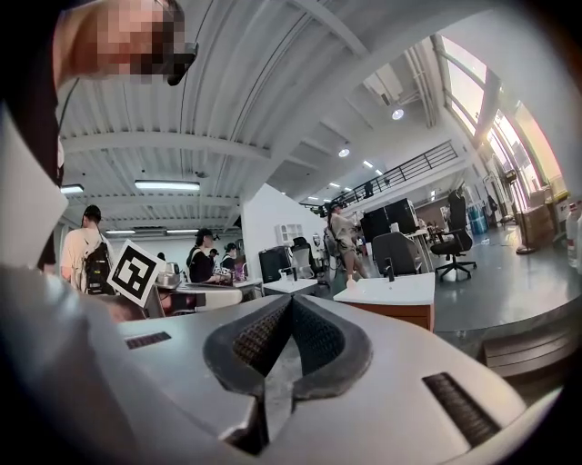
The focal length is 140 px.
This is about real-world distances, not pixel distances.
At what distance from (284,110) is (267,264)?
9.327 ft

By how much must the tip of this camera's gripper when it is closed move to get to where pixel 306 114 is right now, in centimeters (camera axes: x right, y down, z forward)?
(17.3, -146.5, 133.6)

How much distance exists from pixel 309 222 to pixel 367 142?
4.885m

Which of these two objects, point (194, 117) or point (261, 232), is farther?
point (261, 232)

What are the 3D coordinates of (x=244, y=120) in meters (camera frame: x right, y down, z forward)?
(-0.651, -1.426, 1.507)

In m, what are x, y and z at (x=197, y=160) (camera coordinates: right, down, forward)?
(-1.614, -1.131, 1.924)

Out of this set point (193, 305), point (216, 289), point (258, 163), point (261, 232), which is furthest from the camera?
point (261, 232)

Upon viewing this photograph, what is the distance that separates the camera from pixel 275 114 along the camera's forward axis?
5.078 feet

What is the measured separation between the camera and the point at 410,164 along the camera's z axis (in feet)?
14.554

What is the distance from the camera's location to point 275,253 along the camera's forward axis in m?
2.906

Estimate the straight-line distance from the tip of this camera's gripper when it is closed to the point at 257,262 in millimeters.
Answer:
3322

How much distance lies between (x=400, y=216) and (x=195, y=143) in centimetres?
294.3

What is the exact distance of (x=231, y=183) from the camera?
2.910 meters

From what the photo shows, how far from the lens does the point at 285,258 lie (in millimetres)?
3022

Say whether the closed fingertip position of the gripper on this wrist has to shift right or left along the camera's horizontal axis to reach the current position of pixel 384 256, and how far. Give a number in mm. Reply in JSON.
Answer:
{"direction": "right", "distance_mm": 937}

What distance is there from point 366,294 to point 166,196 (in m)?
4.083

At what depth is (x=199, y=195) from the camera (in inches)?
120.00

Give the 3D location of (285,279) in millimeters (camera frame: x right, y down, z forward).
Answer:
(-113, 770, 1928)

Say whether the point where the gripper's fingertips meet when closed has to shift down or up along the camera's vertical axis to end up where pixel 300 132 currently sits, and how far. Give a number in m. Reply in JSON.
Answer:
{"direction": "up", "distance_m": 1.314}

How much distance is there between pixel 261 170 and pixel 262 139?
0.620m

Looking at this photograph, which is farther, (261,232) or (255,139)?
(261,232)

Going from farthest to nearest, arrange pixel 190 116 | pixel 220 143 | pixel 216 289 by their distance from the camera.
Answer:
pixel 220 143 > pixel 190 116 > pixel 216 289

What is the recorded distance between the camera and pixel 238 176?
2.768 metres

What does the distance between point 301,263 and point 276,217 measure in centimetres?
240.6

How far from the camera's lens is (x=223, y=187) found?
2.995 m

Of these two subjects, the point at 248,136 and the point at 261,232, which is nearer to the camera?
the point at 248,136

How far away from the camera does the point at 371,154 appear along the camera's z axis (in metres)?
5.659
